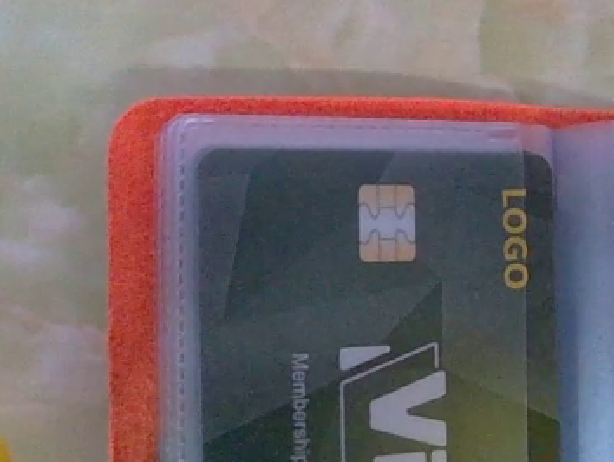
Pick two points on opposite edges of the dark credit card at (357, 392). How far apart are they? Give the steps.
Physical size ≈ 5.7 cm
Edge pixels: (202, 395), (557, 389)
Size in the image = sqrt((557 - 202)^2 + (395 - 389)^2) = 355 px
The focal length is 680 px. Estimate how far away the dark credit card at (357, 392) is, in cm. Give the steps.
Distance = focal length * physical size / size in the image = 680 * 5.7 / 355 = 10.9 cm
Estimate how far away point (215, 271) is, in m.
0.10
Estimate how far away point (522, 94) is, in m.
0.12
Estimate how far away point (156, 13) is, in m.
0.11
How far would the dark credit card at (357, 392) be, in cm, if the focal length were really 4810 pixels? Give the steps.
Distance = focal length * physical size / size in the image = 4810 * 5.7 / 355 = 77.2 cm
